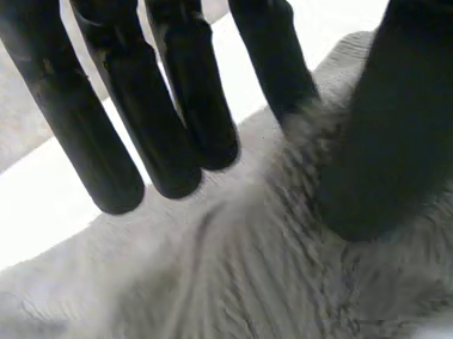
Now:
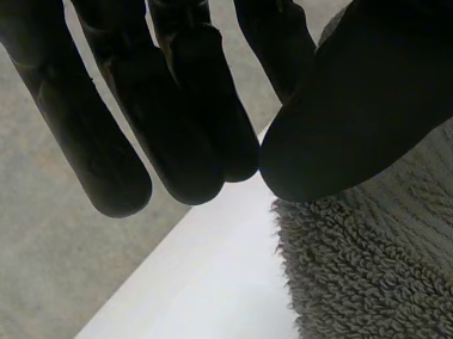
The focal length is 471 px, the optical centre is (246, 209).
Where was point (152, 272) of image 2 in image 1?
out of view
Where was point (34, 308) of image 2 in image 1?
out of view
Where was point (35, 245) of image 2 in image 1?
out of view
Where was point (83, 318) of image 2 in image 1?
out of view
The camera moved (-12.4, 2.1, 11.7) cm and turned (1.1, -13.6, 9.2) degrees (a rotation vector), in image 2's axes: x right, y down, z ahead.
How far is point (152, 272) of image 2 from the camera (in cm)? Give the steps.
In image 1: out of view, so can't triangulate
Estimated depth ~ 53.0 cm
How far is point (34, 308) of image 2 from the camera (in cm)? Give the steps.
In image 1: out of view, so can't triangulate
Estimated depth ~ 55.1 cm
